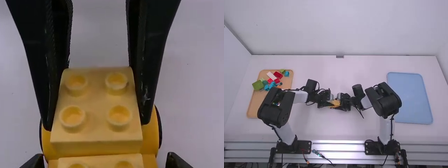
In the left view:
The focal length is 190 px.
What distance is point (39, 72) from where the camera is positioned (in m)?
0.07

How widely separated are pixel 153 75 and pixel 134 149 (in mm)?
29

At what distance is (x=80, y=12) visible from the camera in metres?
0.22

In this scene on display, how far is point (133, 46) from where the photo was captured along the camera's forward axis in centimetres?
9.7

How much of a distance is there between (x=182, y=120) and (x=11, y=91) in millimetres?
128

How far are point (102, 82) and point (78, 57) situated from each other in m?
0.10

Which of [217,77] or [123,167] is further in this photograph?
[217,77]

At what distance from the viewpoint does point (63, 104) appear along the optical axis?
0.247ft

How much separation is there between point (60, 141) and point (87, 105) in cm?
1.7

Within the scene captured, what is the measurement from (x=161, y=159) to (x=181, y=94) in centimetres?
5.5

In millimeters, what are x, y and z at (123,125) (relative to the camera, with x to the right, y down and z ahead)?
(4, 15, 68)

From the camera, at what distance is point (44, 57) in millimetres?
65

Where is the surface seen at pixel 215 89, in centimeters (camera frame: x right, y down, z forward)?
(8.0, 0.4, 14.8)

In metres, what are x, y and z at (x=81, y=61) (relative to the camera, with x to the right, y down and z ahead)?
(-0.027, -0.020, 0.167)

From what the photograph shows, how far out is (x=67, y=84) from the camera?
8.0 cm

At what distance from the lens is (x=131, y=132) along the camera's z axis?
0.225 ft

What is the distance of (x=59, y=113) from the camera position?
7.2 cm

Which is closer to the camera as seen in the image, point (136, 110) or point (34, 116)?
point (136, 110)

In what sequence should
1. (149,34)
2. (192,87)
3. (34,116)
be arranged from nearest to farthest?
1. (149,34)
2. (34,116)
3. (192,87)

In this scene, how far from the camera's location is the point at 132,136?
6.8 cm

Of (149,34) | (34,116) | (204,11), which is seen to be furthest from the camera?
(204,11)

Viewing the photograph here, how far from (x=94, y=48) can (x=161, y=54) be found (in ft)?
0.39

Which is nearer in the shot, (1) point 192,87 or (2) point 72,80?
(2) point 72,80
